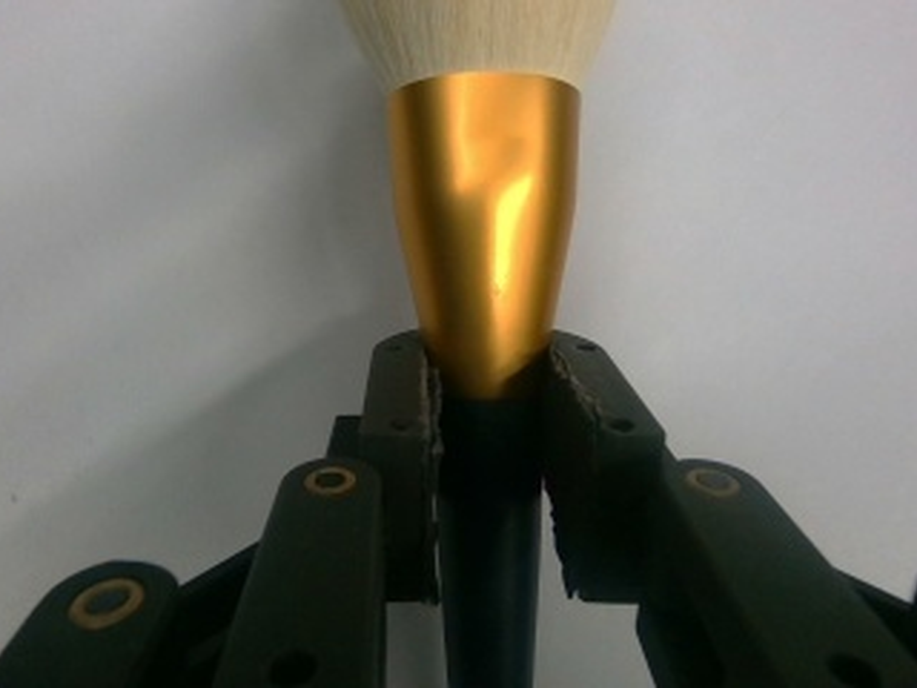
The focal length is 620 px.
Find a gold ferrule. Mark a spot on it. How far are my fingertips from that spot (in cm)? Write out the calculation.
Where the fingertips would meet: at (482, 385), depth ≈ 11.4 cm
Gold ferrule: at (482, 124), depth ≈ 7.5 cm
Forward = object depth - fingertip depth = 7.5 - 11.4 = -3.9 cm
Right of the fingertips ≈ -0.3 cm
Down from the fingertips ≈ -3.4 cm
Straight-line distance = √(forward² + right² + down²) = √((-3.9)² + (-0.3)² + (-3.4)²) = 5.2 cm
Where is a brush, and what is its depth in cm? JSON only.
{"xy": [477, 61], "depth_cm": 7.4}
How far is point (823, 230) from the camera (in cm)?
13.9
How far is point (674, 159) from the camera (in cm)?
13.8
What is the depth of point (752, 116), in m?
0.140
